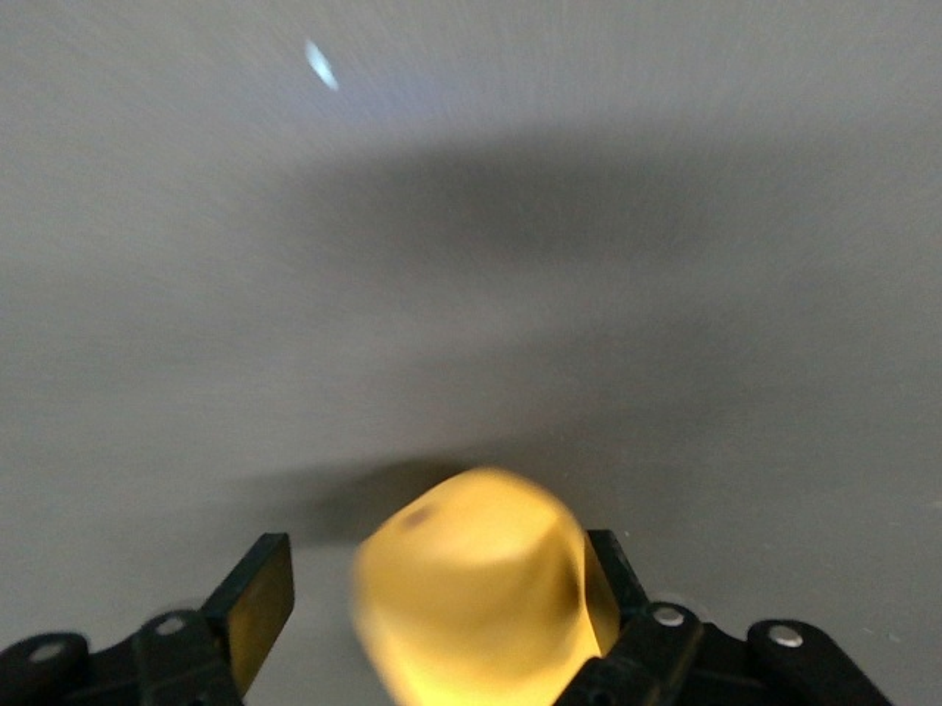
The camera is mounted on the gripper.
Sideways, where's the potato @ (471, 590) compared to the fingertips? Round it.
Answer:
1 centimetre right
